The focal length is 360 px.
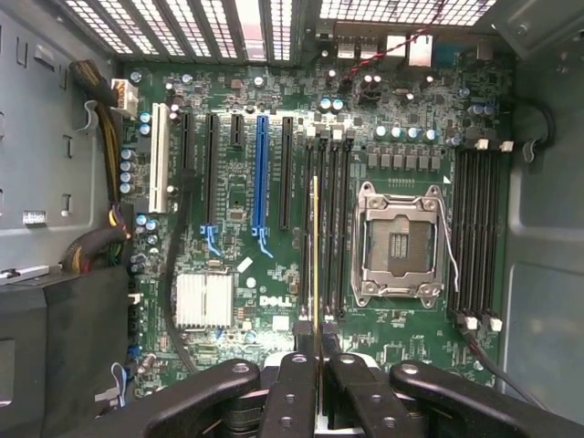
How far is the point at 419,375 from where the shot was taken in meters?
0.098

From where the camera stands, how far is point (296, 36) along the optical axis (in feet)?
0.805

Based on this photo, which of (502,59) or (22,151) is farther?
(502,59)

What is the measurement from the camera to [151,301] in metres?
0.298

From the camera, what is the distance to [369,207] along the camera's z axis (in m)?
0.294

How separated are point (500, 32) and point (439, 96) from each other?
0.061m

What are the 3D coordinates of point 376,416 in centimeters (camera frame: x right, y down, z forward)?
(1.8, 4.2, 7.7)

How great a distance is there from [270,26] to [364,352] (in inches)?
10.15

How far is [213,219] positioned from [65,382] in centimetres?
14.7

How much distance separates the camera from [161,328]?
29.8 cm

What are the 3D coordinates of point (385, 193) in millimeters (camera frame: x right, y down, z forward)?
(78, -24, 297)

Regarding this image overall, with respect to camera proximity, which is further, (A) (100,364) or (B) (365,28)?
(B) (365,28)

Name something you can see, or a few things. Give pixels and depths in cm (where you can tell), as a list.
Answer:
- silver heatsink [204,300]: 29.2 cm
- processor socket [399,242]: 29.6 cm
- ram [315,245]

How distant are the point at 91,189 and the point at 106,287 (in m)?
0.077

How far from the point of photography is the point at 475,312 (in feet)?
0.959

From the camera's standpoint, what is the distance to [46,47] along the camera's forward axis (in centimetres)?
21.0

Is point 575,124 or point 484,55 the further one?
point 484,55

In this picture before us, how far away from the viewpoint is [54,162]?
22.1 cm
